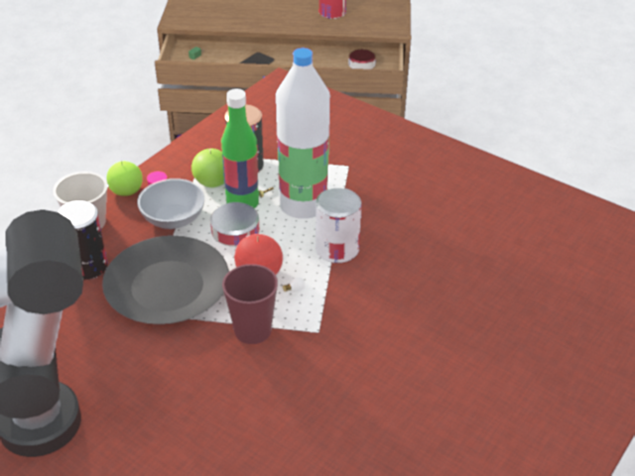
How far is the point at (604, 290) away from the point at (93, 227) (cm)? Answer in JSON.
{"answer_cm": 84}
Depth estimate for the point at (337, 192), please. Give it in cm. Answer in JSON.
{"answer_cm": 155}
the depth at the bottle at (303, 138) (cm)? Answer in JSON.
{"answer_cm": 155}
Along the viewing direction, how far away is the can at (234, 223) (cm)? Answer in JSON.
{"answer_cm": 160}
Report the depth value at the point at (604, 290). Give it in cm. Answer in JSON.
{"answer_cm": 154}
Measure how far the plate at (165, 280) and the bottle at (303, 138) are from each other. Give it in cm. Answer in JSON.
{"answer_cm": 33}
Compare the depth of the point at (343, 155) and the plate at (165, 280); which is closer to the camera? Answer in JSON.
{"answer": "plate at (165, 280)"}
